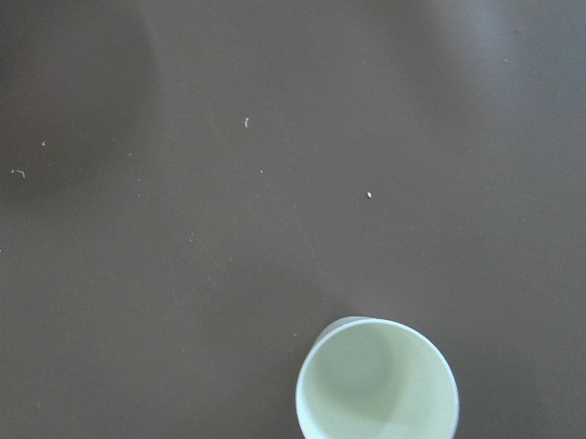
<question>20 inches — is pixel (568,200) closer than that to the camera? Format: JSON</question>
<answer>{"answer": true}</answer>
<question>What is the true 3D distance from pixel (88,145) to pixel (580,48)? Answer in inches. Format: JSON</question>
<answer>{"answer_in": 14.1}</answer>
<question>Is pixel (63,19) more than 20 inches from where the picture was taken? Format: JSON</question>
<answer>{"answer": false}</answer>
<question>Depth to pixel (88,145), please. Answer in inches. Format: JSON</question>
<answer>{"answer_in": 11.9}</answer>
